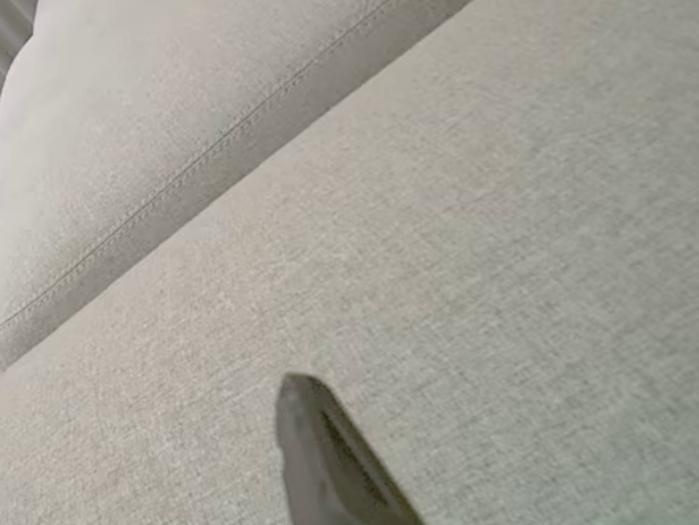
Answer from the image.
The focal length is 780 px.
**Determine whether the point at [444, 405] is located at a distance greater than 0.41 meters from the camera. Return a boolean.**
False

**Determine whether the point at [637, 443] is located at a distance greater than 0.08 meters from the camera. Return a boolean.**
True

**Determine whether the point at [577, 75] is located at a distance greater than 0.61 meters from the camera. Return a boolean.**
False

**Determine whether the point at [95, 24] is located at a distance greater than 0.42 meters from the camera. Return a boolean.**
True

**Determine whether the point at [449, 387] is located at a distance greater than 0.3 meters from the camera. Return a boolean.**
False

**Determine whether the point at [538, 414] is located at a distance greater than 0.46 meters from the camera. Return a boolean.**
False

